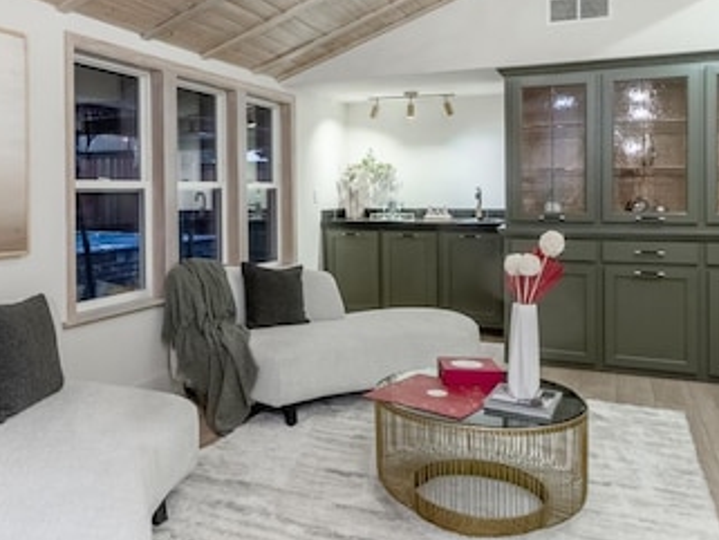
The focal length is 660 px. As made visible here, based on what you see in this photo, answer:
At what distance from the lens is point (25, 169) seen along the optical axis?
3041 mm

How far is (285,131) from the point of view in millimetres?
5615

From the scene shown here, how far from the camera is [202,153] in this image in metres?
4.74

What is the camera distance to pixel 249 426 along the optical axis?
3565mm

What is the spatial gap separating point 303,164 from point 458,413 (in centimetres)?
372

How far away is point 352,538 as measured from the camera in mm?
2485

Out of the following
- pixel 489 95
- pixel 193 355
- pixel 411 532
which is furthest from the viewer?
pixel 489 95

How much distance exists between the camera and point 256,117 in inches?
212

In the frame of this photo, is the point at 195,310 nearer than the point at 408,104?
Yes

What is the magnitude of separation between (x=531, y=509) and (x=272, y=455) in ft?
3.86

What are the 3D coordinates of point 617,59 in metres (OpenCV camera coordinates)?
(1.76, -1.46, 4.58)

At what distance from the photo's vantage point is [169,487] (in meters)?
2.48

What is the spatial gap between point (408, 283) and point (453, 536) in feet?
12.0

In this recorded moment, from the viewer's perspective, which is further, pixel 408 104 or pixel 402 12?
pixel 408 104

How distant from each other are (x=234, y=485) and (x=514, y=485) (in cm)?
117

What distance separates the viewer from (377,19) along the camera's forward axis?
484 cm

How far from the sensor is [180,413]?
2.66 meters

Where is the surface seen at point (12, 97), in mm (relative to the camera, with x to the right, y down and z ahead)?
(-1632, -810, 2934)

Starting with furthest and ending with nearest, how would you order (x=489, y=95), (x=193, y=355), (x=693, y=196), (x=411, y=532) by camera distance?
1. (x=489, y=95)
2. (x=693, y=196)
3. (x=193, y=355)
4. (x=411, y=532)

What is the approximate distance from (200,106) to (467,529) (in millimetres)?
3413

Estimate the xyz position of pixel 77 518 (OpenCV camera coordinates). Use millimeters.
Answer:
(-754, 655, 1773)

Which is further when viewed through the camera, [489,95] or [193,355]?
[489,95]

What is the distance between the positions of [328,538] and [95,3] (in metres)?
2.80
